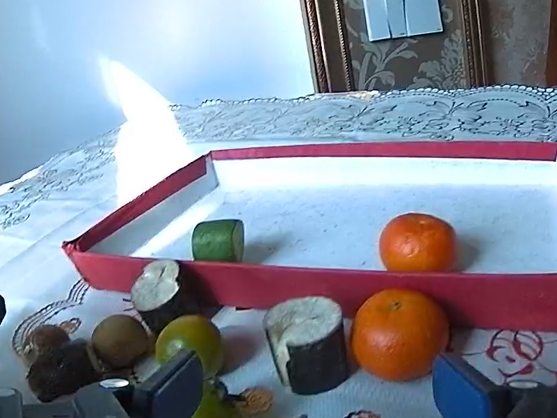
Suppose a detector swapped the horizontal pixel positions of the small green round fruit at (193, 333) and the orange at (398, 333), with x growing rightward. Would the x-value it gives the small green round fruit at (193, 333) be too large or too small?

too large

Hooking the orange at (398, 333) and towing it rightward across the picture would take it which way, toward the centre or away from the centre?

away from the centre

